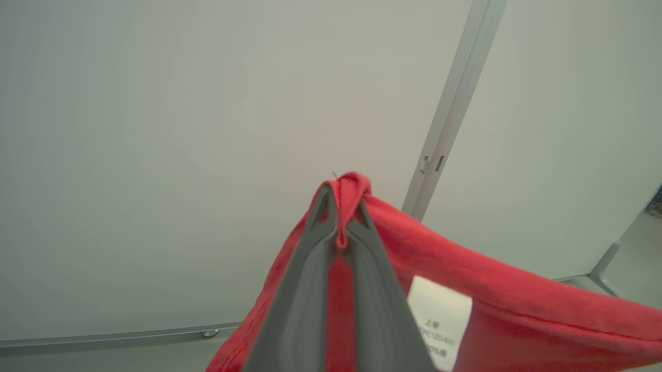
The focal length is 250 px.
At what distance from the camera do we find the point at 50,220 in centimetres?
35.0
